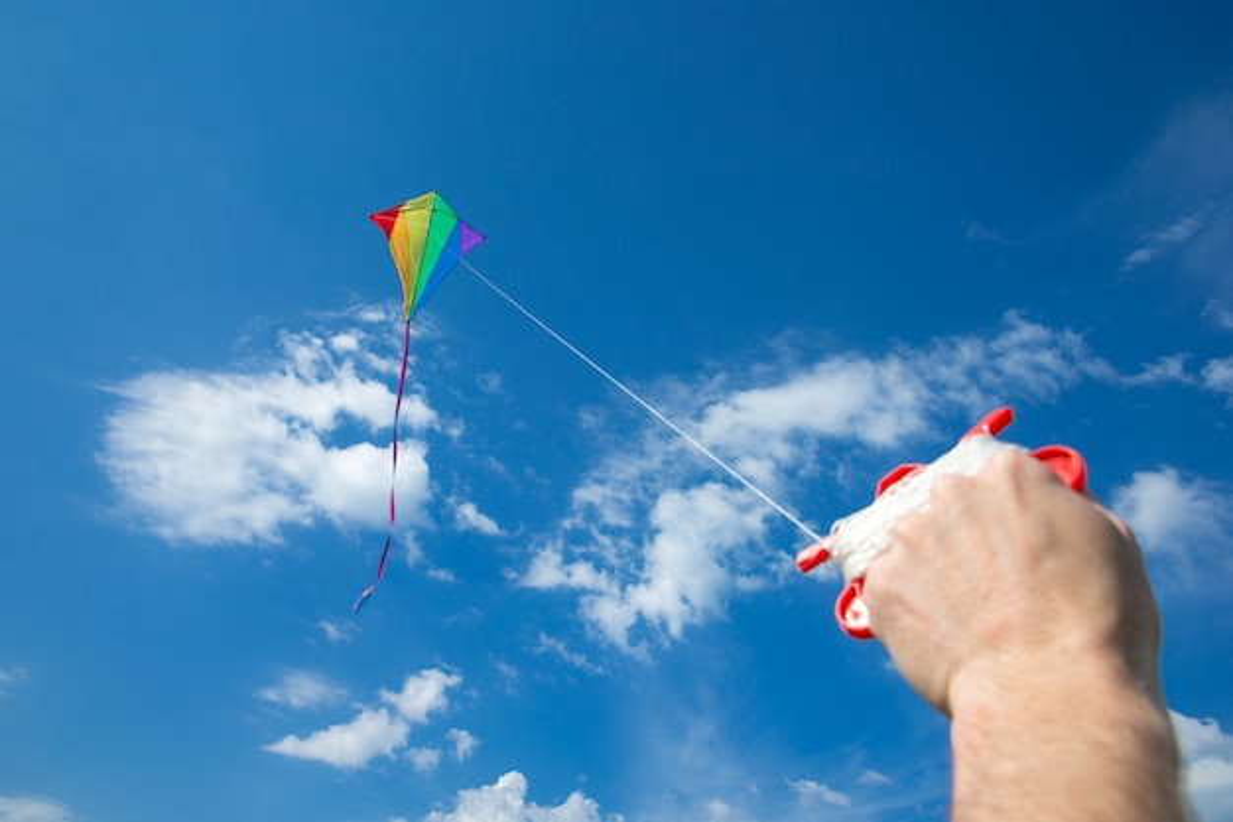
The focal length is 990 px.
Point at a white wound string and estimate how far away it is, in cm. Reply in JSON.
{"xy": [903, 501], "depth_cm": 31.9}
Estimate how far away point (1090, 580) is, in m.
0.263
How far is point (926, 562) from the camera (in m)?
0.294
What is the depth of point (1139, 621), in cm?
26.3
